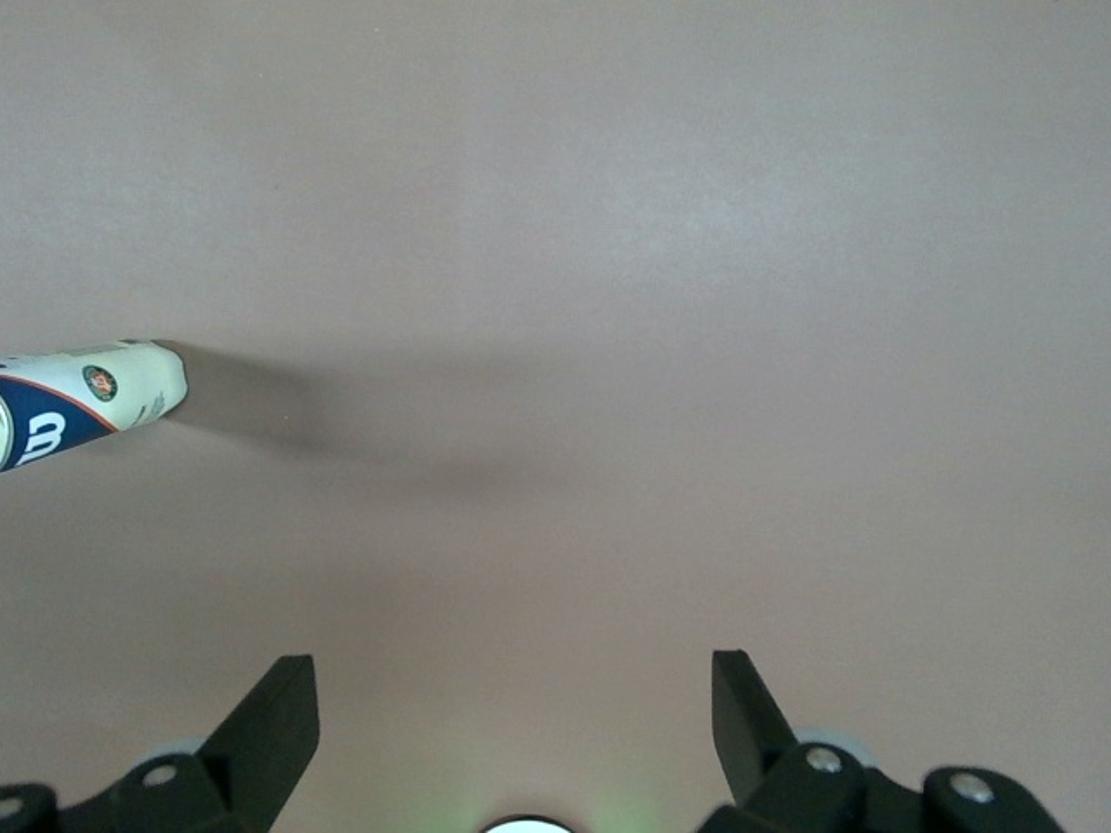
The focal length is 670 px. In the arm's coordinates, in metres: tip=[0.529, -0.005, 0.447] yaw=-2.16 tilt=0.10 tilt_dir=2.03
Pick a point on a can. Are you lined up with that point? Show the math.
Can: pixel (63, 400)
Spot straight below the gripper: (566, 386)
Offset right in the picture ~ -0.341 m
Offset up in the picture ~ 0.016 m, ignoring height (the point only appears below the landing spot because of the viewpoint)
Picture right, in the arm's axes = (cos(yaw), sin(yaw)) = (cos(-2.16), sin(-2.16)) = (-0.556, -0.831)
Picture up, in the arm's axes = (-sin(yaw), cos(yaw)) = (0.831, -0.556)
Move = offset right * picture right + offset up * picture up = -0.341 * (-0.556, -0.831) + 0.016 * (0.831, -0.556) = (0.203, 0.274) m
New position = tip + move = (0.529, -0.005) + (0.203, 0.274) = (0.732, 0.269) m
Length of the move = sqrt(0.203**2 + 0.274**2) = 0.341 m
Lined up (within 0.02 m)? 0.341 >= 0.02, so no
